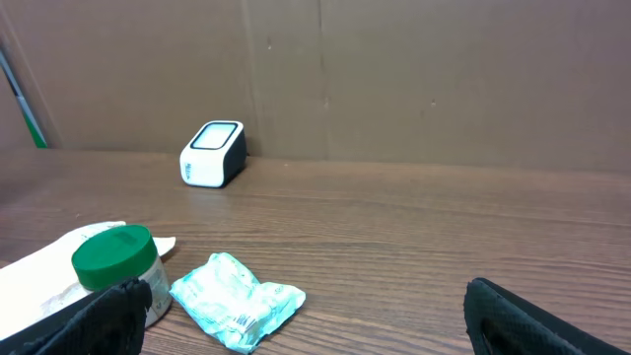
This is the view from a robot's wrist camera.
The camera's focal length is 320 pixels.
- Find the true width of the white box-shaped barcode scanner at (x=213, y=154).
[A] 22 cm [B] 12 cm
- B
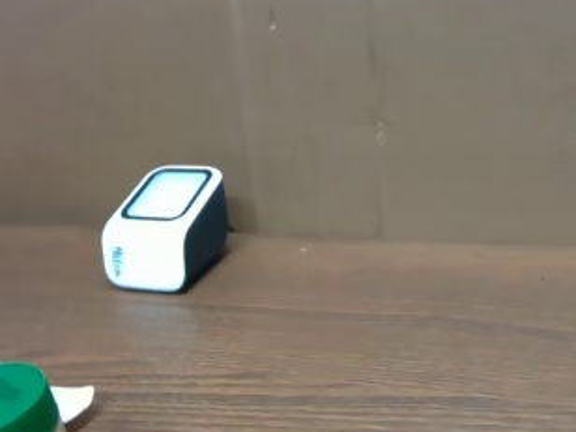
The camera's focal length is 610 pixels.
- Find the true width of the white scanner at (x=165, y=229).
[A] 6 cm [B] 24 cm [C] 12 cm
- C
